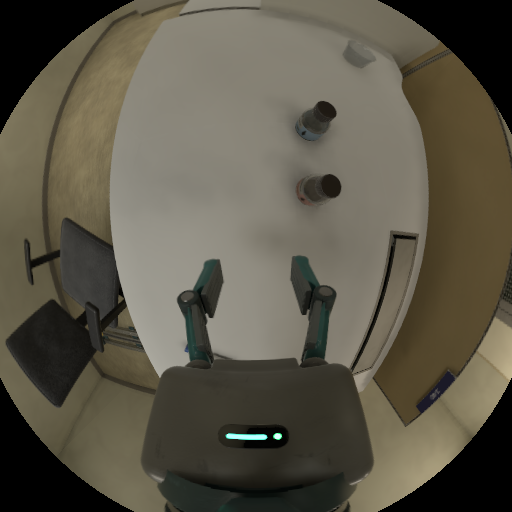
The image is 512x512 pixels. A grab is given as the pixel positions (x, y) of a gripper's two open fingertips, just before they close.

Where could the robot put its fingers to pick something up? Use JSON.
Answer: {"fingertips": [[313, 145], [315, 99]]}

